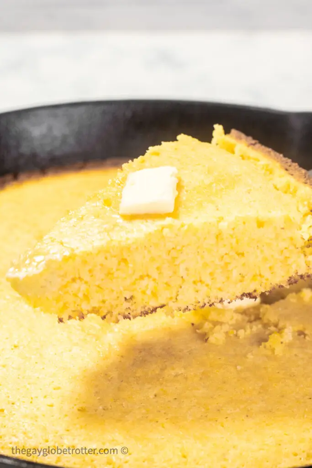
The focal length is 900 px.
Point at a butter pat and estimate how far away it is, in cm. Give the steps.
Position in the image: (150, 191)
Endpoints: (119, 208), (176, 178)
Span in pixels = √((176 − 119)² + (208 − 178)²) = 64 px
True span ≈ 2.3 cm
Depth = focal length × true span ÷ span in pixels = 900 × 2.3 ÷ 64 = 32.3 cm
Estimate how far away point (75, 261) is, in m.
0.310
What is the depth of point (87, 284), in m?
0.316
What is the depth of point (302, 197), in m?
0.344
